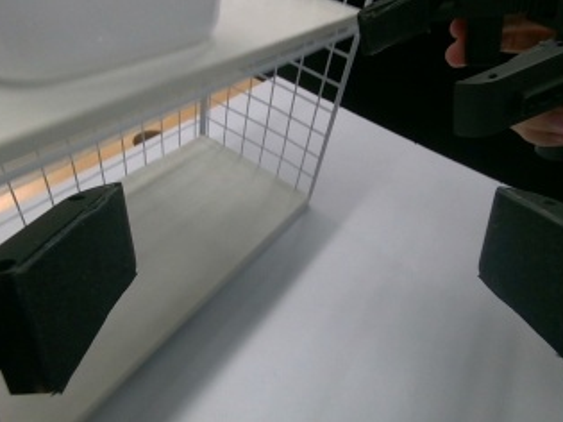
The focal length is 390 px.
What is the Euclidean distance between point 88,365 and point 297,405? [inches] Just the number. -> 5.6
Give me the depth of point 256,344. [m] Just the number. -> 0.295
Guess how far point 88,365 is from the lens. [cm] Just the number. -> 25.0
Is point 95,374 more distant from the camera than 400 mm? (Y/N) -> N
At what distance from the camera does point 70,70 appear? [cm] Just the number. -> 13.9
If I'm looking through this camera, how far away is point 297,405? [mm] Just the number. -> 268
